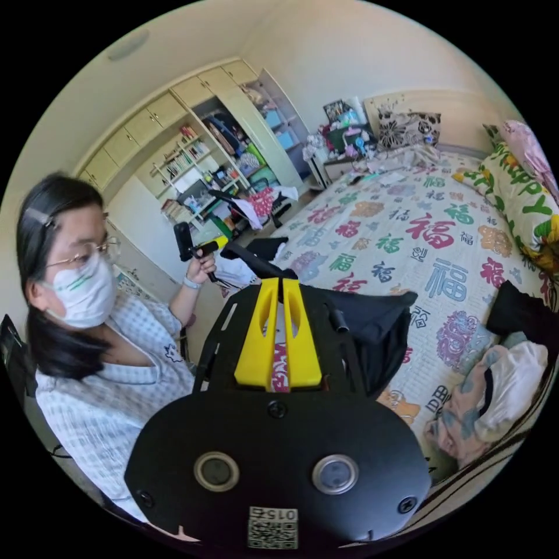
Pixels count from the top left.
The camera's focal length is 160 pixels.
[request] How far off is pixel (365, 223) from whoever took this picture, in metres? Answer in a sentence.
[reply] It's roughly 0.68 m from the lens.
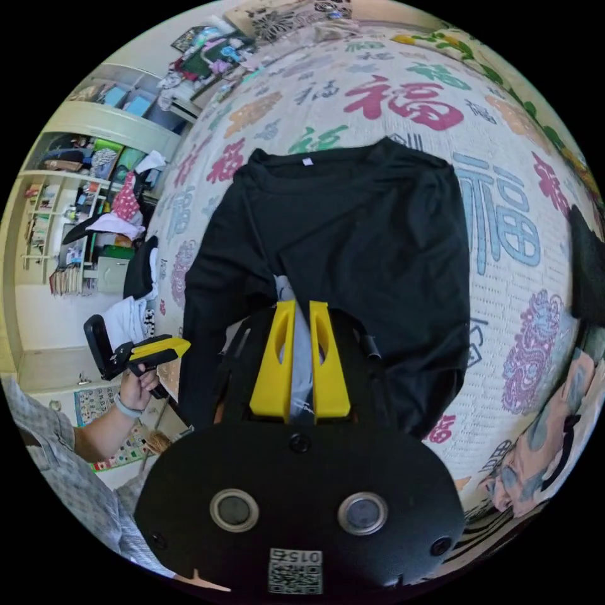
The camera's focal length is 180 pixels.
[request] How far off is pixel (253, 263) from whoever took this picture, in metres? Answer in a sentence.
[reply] It's roughly 0.25 m from the lens.
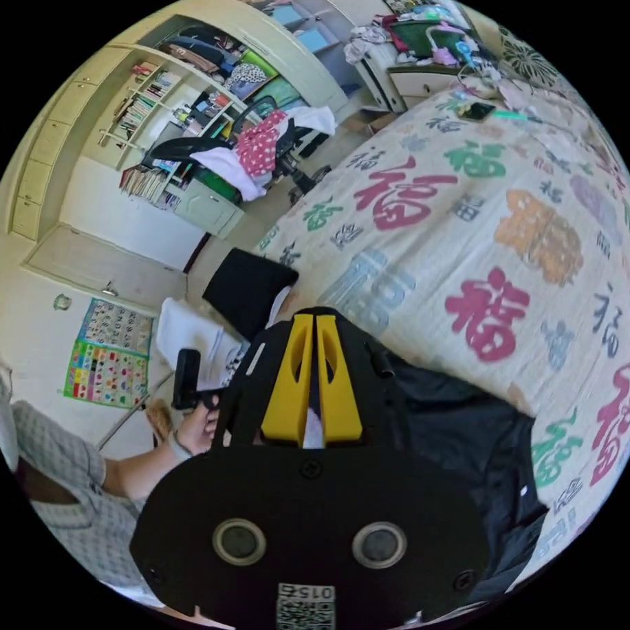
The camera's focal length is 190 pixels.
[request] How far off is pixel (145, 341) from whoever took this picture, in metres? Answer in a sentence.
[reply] It's roughly 1.29 m from the lens.
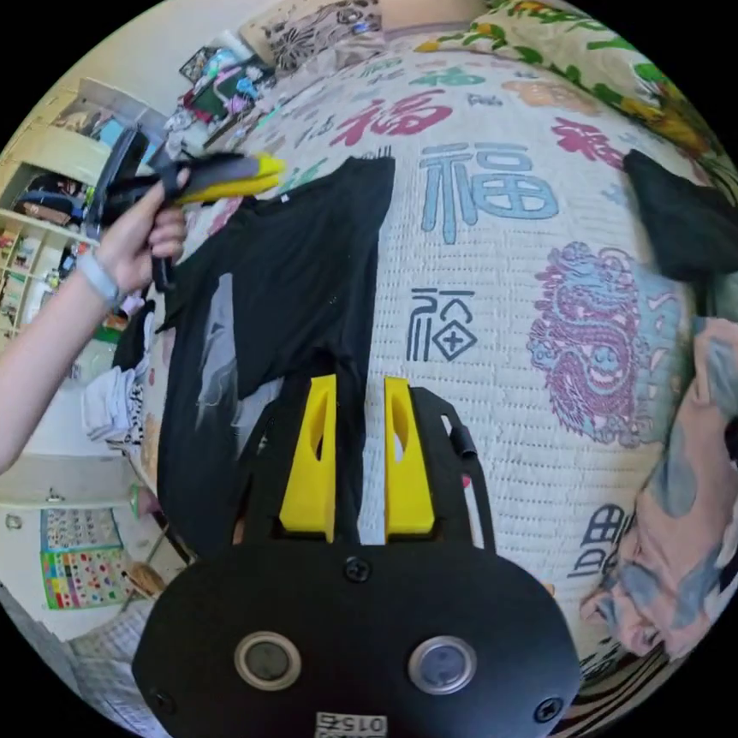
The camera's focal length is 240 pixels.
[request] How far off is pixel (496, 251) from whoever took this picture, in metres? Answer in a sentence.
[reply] It's roughly 0.17 m from the lens.
